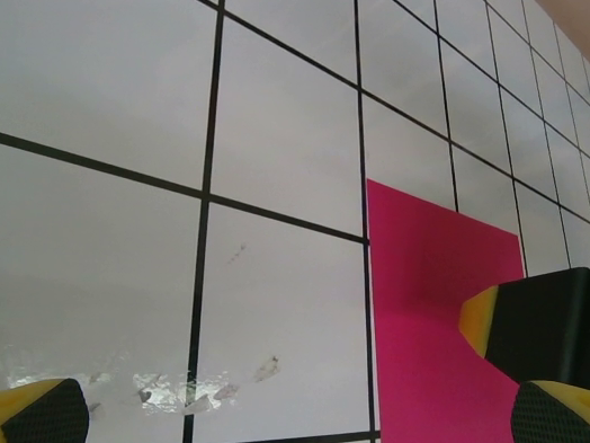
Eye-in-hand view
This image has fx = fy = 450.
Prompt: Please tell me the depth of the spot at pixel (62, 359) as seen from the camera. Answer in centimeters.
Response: Roughly 14.0 centimeters

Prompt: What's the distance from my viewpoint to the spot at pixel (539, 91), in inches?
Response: Roughly 20.0 inches

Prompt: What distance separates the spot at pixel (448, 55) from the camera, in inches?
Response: Roughly 14.9 inches

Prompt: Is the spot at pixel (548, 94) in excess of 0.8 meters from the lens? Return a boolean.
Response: False

